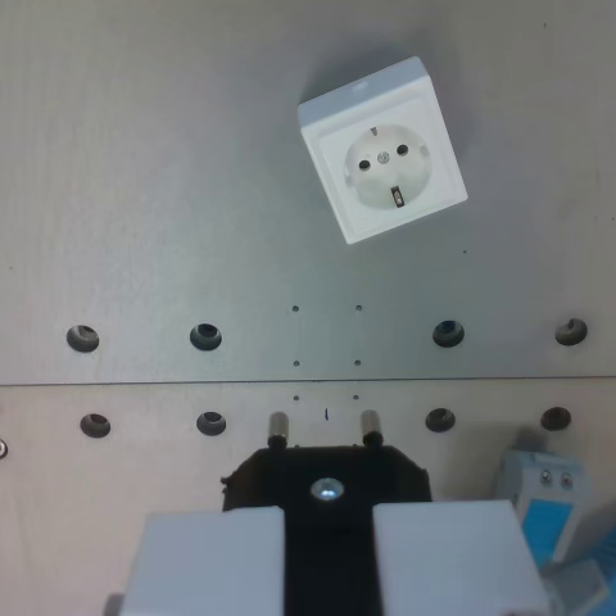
Prompt: Please work out how wide the white socket is. A rough figure will do.
Response: Roughly 6 cm.

Prompt: Range to the grey metal plate at [105, 172]? A rough figure will do.
Response: Roughly 41 cm.

Prompt: Report the depth value at the white socket. A rough figure will do.
Response: Roughly 36 cm.

